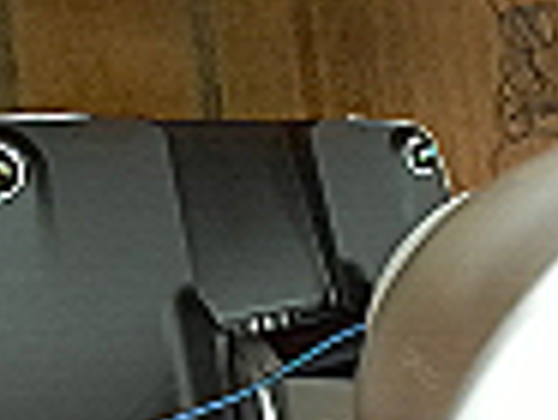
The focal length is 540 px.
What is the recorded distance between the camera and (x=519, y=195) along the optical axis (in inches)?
4.28

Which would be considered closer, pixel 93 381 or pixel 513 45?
pixel 93 381

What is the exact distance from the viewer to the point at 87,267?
0.496 metres

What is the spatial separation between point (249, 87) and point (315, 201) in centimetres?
38.5

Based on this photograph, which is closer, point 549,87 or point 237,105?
point 237,105

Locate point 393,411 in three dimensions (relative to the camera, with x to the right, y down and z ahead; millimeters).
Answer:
(21, 37, 101)

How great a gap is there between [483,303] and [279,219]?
1.844ft

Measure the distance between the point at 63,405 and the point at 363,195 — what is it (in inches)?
17.04

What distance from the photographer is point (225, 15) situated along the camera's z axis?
0.964m

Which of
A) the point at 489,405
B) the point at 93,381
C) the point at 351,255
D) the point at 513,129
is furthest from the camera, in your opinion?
the point at 513,129

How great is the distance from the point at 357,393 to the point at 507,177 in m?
0.060

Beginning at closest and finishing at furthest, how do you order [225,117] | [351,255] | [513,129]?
1. [351,255]
2. [225,117]
3. [513,129]

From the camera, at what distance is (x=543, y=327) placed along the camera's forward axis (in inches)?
3.49

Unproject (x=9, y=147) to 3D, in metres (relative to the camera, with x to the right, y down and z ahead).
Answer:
(-0.243, -0.057, 0.486)

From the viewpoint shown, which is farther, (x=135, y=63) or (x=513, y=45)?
(x=513, y=45)

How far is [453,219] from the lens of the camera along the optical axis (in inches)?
4.88

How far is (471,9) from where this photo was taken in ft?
4.390

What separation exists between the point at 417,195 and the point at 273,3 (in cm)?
48.5

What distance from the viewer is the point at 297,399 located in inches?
17.61

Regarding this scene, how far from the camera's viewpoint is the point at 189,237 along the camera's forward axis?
22.98 inches

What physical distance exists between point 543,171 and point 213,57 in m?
0.885

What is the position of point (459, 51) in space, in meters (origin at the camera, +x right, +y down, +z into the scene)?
(0.422, -0.373, 1.293)

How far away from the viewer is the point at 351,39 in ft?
3.639
